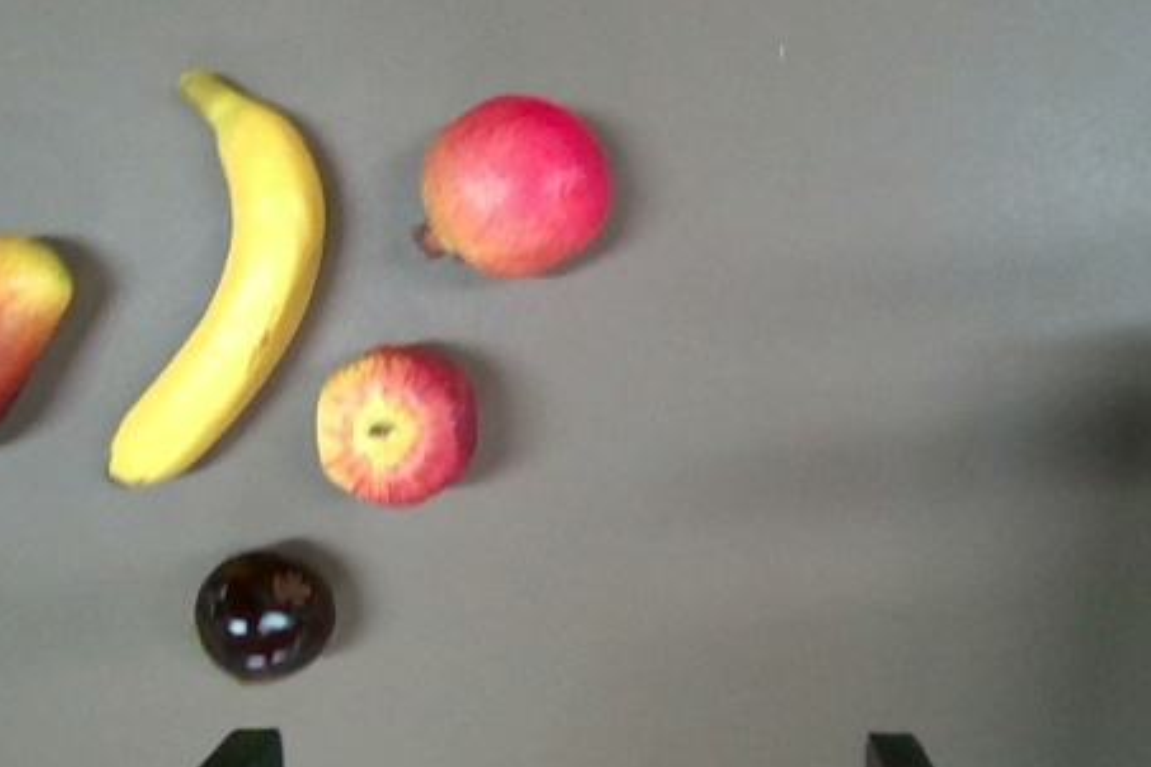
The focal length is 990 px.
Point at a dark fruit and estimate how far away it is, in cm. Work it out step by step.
Location: (265, 613)
Endpoints: (205, 644), (323, 585)
Size in pixels = sqrt((323 - 205)**2 + (644 - 585)**2) = 132 px
Actual size ~ 5.6 cm
Distance from the camera = focal length * actual size / size in pixels = 990 * 5.6 / 132 = 42.0 cm
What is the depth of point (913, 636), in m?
0.487
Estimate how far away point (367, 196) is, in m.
0.459
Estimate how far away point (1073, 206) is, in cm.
46.0
